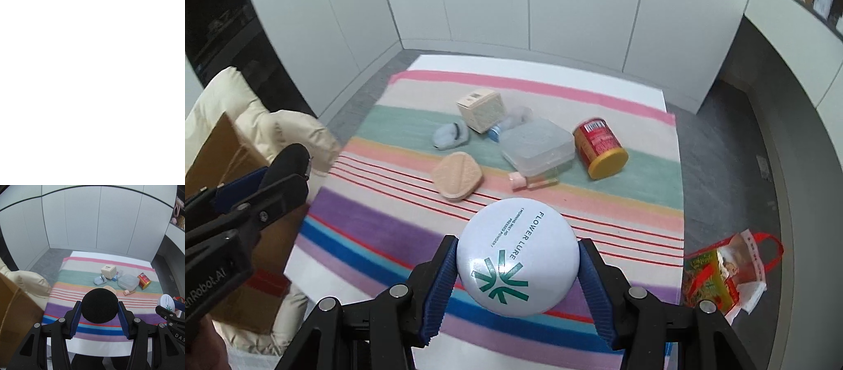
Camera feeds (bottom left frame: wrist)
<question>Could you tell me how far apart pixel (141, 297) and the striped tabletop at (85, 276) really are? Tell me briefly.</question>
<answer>About 283 mm apart.</answer>
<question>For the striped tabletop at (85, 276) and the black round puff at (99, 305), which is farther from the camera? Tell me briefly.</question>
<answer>The striped tabletop, by depth.</answer>
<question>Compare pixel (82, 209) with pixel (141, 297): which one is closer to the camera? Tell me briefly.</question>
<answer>pixel (141, 297)</answer>
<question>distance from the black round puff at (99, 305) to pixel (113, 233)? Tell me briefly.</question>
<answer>Roughly 1129 mm.</answer>
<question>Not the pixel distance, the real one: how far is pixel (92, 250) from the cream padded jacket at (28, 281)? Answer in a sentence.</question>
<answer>I get 1112 mm.</answer>
